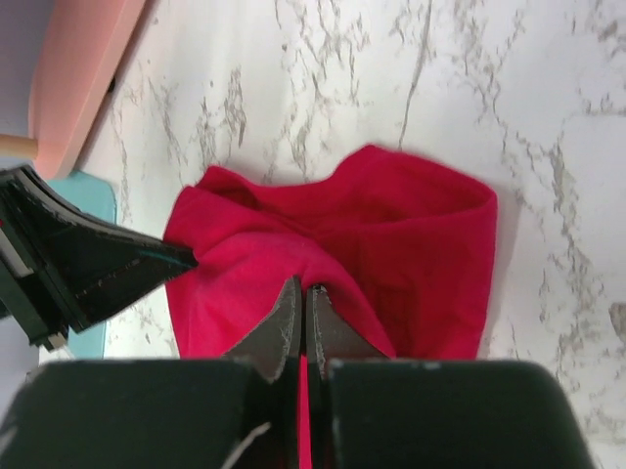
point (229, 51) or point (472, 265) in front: point (472, 265)
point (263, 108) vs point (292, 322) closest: point (292, 322)
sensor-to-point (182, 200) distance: 27.7 cm
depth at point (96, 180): 46.9 cm
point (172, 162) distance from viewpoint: 35.6 cm
